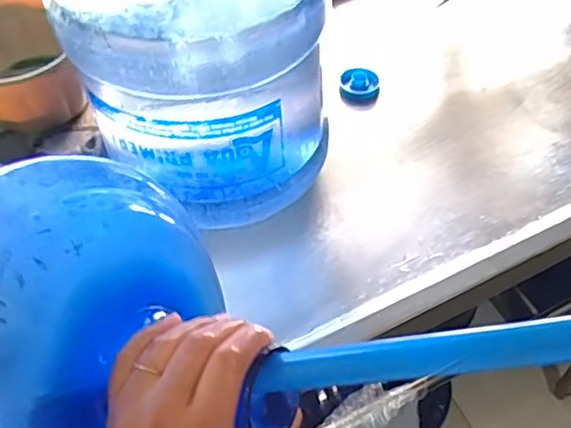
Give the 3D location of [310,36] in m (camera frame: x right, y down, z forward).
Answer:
(0.022, -0.154, 0.535)

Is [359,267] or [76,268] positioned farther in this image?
[359,267]

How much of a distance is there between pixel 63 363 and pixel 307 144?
0.389 meters

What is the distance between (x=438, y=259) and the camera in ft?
2.087

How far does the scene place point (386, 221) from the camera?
0.687 meters

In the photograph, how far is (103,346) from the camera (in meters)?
0.347

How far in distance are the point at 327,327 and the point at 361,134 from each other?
29.3 cm

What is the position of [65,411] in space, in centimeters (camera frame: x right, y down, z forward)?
(-11.9, 10.7, 33.4)

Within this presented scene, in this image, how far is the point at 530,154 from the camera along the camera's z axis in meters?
0.737

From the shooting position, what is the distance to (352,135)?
778 millimetres

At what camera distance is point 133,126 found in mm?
572

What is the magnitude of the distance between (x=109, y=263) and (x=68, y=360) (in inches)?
2.26

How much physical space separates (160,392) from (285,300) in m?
0.467

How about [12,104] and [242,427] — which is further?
[12,104]

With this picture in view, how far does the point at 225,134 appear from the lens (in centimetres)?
56.4

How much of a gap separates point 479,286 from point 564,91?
35.9 cm

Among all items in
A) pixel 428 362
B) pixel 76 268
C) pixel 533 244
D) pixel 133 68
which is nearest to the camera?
pixel 428 362

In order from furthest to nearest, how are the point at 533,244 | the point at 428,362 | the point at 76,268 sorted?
1. the point at 533,244
2. the point at 76,268
3. the point at 428,362

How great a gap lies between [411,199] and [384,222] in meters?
0.046

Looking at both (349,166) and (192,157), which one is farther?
(349,166)

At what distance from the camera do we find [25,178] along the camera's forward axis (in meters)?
0.351

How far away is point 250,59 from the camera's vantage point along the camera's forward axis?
0.510 metres

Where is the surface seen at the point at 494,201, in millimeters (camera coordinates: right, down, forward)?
(241, -15, 683)
